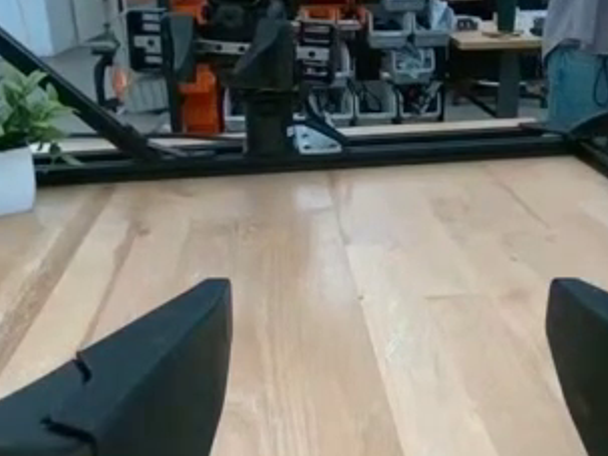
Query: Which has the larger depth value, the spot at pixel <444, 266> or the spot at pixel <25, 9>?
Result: spot at pixel <25, 9>
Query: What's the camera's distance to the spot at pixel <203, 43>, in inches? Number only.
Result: 22.0
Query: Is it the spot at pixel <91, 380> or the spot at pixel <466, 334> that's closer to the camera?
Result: spot at pixel <91, 380>
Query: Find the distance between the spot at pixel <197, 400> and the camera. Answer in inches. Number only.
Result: 3.5
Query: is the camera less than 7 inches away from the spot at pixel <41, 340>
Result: No.
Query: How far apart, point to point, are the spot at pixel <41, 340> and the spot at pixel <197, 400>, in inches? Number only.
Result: 15.7
